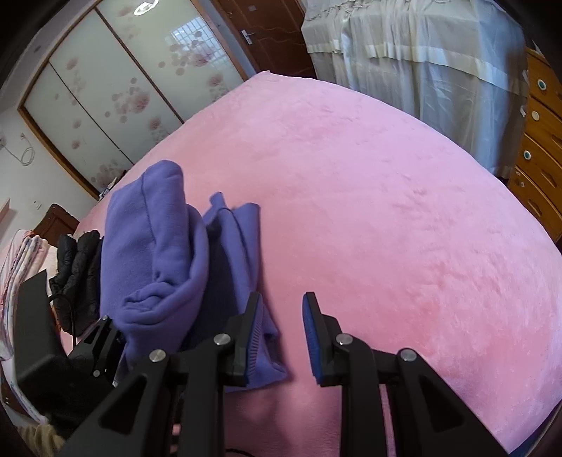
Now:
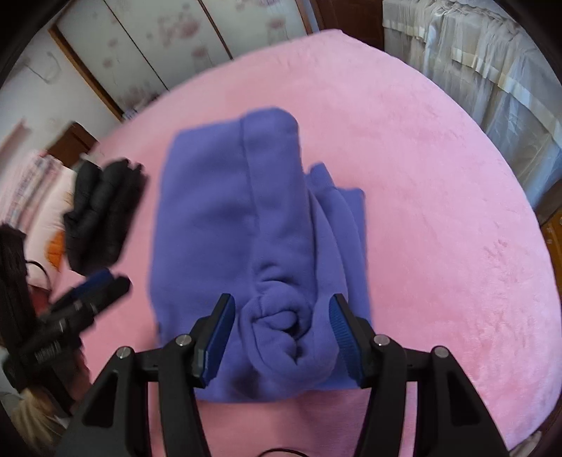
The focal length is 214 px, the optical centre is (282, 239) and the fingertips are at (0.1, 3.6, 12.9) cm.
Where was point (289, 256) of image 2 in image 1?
[166, 263]
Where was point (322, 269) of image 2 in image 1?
[191, 268]
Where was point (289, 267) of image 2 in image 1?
[167, 271]
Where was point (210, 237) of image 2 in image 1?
[130, 266]
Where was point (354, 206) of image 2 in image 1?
[244, 218]
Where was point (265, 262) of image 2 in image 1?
[155, 272]
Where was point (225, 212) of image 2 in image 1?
[137, 244]
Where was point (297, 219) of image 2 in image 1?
[172, 235]
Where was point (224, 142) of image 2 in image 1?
[133, 195]
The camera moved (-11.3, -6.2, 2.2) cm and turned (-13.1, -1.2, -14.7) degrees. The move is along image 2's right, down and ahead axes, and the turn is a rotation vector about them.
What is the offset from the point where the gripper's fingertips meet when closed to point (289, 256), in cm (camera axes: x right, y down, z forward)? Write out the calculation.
Match in image 1: (166, 263)
Lens distortion: too large to triangulate
Depth ~ 15.9 cm
Right of the camera = (x - centre x) * depth / focal length = (289 - 282) * 15.9 / 214 = 0.5 cm
Down from the camera = (y - centre y) * depth / focal length = (256 - 239) * 15.9 / 214 = 1.3 cm
Offset = (right, down, depth) - fingertips = (0.5, 1.3, 15.9) - (0.1, 3.6, 12.9) = (0.4, -2.3, 3.0) cm
Is that point where the fingertips would close? no
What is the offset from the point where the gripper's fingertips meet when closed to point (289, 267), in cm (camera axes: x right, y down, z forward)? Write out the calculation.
Match in image 1: (167, 271)
Lens distortion: too large to triangulate
Depth ~ 15.7 cm
Right of the camera = (x - centre x) * depth / focal length = (289 - 282) * 15.7 / 214 = 0.5 cm
Down from the camera = (y - centre y) * depth / focal length = (267 - 239) * 15.7 / 214 = 2.1 cm
Offset = (right, down, depth) - fingertips = (0.5, 2.1, 15.7) - (0.1, 3.6, 12.9) = (0.4, -1.5, 2.8) cm
Is that point where the fingertips would close? no
